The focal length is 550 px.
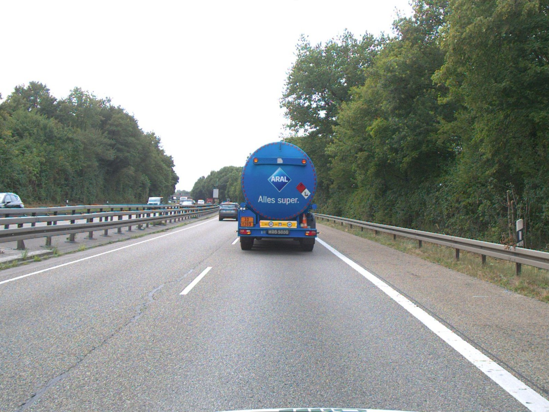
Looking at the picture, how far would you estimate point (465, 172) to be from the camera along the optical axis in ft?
73.0

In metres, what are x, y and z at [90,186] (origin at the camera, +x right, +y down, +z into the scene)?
(-25.70, -2.54, 78.19)

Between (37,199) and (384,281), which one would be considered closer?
(384,281)

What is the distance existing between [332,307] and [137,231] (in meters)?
23.2

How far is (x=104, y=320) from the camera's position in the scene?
7182mm

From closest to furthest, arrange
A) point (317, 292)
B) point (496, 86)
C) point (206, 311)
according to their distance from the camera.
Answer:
1. point (206, 311)
2. point (317, 292)
3. point (496, 86)

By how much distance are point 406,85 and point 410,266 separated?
16.9m

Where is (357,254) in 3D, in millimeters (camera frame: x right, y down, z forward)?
(2717, 1527, 18076)

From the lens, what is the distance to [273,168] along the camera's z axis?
16.6 metres

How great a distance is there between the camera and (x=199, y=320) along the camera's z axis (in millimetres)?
7205

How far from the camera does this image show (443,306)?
8.37m

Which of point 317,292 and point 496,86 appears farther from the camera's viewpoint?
point 496,86

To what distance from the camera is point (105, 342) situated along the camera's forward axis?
6034 mm

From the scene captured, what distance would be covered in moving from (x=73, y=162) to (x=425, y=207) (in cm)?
4748

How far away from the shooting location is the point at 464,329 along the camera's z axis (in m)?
6.79

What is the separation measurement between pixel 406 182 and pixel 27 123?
2048 inches

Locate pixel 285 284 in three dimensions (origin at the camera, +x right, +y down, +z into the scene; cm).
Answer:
(21, 145, 1082)

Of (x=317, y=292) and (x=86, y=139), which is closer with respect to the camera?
(x=317, y=292)

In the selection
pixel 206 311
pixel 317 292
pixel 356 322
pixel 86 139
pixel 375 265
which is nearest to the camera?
pixel 356 322

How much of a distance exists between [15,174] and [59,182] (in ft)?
30.6

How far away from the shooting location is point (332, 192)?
224ft

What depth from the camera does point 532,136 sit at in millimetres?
20597

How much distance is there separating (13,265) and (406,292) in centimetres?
907
